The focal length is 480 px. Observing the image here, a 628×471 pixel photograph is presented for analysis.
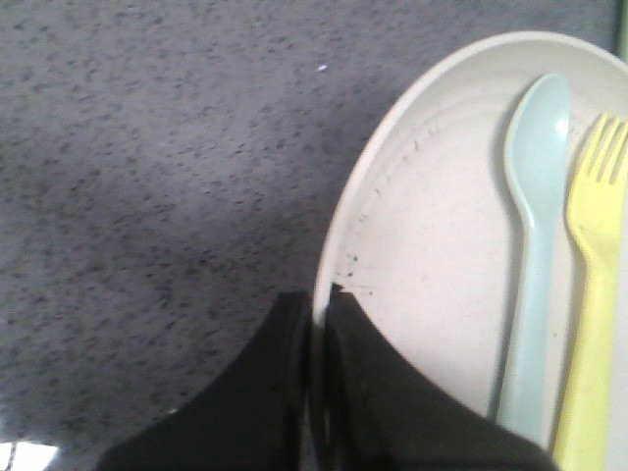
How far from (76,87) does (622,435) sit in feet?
0.849

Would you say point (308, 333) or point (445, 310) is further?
point (445, 310)

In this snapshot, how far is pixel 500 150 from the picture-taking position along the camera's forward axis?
0.176m

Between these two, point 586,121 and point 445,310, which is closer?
point 445,310

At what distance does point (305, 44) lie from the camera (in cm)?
24.1

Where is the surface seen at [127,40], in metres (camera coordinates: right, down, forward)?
(-0.080, -0.074, 0.208)

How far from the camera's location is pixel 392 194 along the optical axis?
0.151m

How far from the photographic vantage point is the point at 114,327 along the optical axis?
18.2cm

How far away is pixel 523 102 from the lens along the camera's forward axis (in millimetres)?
174

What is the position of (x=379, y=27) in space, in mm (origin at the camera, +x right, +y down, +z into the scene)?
(35, -100, 261)

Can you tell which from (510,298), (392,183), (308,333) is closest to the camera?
(308,333)

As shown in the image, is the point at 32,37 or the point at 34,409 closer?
the point at 34,409

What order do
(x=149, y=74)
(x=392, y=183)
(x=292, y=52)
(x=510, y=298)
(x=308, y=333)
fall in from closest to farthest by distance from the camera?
(x=308, y=333), (x=392, y=183), (x=510, y=298), (x=149, y=74), (x=292, y=52)

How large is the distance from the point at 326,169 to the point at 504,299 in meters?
0.099

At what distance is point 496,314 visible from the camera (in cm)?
17.4

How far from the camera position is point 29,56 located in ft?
0.630

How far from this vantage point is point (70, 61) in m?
0.197

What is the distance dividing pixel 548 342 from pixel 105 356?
16.5 cm

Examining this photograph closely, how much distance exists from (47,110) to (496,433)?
193 millimetres

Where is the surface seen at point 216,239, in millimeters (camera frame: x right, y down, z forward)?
(-41, 11, 203)

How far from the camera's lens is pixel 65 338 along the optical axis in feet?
0.574

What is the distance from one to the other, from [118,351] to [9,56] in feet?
0.401

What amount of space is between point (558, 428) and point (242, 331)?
0.411ft
